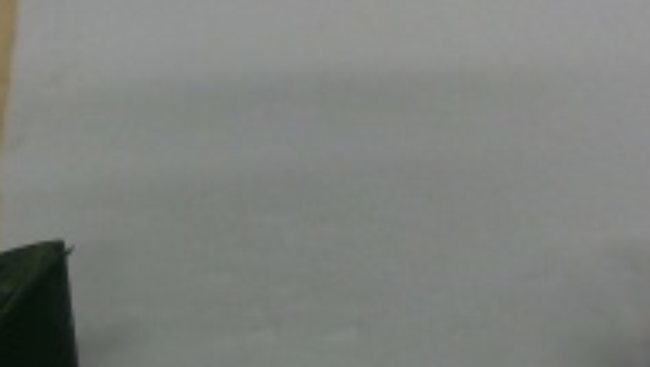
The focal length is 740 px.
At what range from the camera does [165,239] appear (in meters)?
0.115

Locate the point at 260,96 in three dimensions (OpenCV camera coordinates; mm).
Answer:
(-11, -15, 130)

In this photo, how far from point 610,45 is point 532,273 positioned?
50mm

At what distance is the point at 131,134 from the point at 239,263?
0.032 meters

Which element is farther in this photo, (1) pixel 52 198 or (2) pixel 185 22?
(2) pixel 185 22

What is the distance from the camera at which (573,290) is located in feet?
0.362

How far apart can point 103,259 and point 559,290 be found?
0.069 m

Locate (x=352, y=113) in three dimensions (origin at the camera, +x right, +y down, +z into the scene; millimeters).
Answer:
(5, -12, 128)

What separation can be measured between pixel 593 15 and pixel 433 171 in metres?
0.048

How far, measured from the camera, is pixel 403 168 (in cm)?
12.2

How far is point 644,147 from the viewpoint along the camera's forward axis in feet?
0.409

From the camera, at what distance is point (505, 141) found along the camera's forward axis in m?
0.125

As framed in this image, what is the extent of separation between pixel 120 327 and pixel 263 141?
39 millimetres

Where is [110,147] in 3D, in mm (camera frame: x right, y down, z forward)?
(-36, -6, 125)

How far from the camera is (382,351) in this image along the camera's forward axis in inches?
4.15

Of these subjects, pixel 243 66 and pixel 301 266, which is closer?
pixel 301 266

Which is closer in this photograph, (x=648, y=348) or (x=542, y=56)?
(x=648, y=348)

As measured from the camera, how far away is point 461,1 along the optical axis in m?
0.143

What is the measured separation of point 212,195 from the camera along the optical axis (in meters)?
0.119

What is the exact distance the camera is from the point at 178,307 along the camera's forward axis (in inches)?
4.28

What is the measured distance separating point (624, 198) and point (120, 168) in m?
0.082
